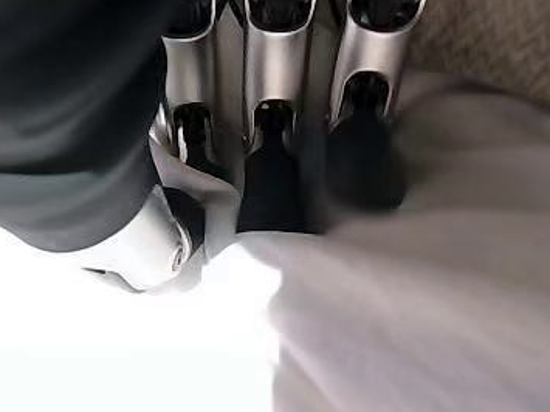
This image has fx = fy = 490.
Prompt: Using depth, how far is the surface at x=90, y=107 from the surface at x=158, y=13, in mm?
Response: 15

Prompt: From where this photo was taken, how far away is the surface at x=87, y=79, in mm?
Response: 62

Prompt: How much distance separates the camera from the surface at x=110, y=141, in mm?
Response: 74

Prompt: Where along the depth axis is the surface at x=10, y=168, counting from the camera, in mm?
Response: 70

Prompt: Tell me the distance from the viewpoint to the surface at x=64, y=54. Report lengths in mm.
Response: 58

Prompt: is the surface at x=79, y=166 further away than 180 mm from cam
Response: Nope.

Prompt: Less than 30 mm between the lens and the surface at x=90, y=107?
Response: Nope.

